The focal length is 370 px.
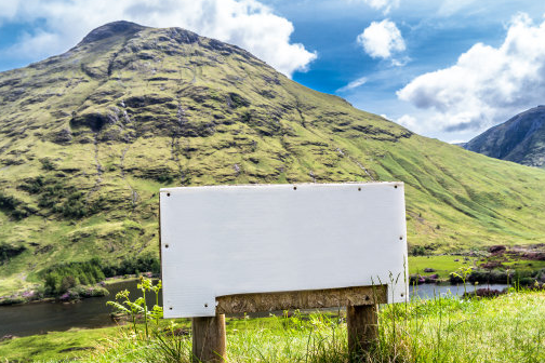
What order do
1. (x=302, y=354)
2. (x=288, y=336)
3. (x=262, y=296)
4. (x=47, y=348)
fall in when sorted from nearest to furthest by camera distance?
(x=262, y=296), (x=302, y=354), (x=288, y=336), (x=47, y=348)

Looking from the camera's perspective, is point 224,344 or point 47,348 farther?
point 47,348

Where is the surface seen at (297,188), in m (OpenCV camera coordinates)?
(0.29, 0.09, 4.15)

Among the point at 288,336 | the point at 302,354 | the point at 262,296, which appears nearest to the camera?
the point at 262,296

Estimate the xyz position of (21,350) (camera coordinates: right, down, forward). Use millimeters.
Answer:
(-50099, 33996, 74037)

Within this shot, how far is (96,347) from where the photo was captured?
7831mm

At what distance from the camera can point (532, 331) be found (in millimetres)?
5798

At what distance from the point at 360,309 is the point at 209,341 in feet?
5.98

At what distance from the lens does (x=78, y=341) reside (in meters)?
74.6

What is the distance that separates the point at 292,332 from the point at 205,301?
11.4 feet

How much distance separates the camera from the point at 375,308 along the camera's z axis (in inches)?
172

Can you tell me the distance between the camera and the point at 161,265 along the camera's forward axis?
3.80 meters

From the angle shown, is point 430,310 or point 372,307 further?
point 430,310

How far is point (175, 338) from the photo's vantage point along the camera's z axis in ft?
16.1

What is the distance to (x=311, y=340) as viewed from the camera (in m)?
5.77

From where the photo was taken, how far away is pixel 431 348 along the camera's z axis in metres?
4.62

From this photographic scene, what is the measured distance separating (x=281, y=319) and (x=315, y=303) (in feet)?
9.12

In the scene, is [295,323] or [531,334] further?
[295,323]

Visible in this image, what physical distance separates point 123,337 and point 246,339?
3218 mm

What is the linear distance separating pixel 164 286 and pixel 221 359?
113 cm

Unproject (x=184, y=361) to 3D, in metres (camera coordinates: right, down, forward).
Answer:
(-1.03, 2.12, 4.28)

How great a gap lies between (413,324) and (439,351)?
1.65m

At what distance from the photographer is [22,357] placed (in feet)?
224
